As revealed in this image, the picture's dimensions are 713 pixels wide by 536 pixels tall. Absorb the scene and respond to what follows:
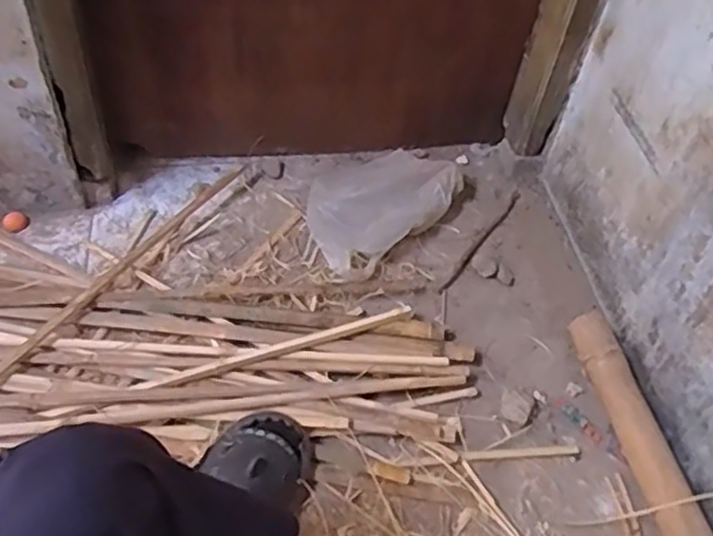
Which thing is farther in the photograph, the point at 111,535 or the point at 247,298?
the point at 247,298

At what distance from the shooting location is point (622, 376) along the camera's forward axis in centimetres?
115.1

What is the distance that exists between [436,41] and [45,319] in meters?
0.868

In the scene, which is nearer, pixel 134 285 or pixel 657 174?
pixel 657 174

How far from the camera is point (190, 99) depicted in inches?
56.11

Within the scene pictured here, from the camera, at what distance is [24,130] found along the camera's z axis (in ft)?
3.986

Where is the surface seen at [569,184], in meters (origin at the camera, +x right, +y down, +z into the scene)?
(0.426, -0.171, 1.402)

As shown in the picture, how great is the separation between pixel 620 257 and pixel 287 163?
68.5cm

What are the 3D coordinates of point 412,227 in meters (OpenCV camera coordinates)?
(0.105, -0.079, 1.320)

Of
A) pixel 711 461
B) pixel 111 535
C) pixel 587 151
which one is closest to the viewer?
pixel 111 535

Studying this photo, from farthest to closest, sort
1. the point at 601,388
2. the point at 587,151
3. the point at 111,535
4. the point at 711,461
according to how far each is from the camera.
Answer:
the point at 587,151 > the point at 601,388 > the point at 711,461 > the point at 111,535

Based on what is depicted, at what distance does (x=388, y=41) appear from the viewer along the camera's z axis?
1.344 metres

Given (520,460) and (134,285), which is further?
(134,285)

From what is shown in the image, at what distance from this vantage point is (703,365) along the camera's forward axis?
103.4 centimetres

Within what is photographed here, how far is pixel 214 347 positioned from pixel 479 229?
576 millimetres

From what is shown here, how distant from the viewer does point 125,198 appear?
1.405m

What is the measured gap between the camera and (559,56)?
1.269 m

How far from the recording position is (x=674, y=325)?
1.089m

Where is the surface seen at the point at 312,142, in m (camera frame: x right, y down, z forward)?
(-0.094, -0.274, 1.509)

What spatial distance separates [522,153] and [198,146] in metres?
0.692

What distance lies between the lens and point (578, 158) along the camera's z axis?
53.38 inches

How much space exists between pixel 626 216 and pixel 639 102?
195 millimetres

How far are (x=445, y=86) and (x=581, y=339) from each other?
576 millimetres
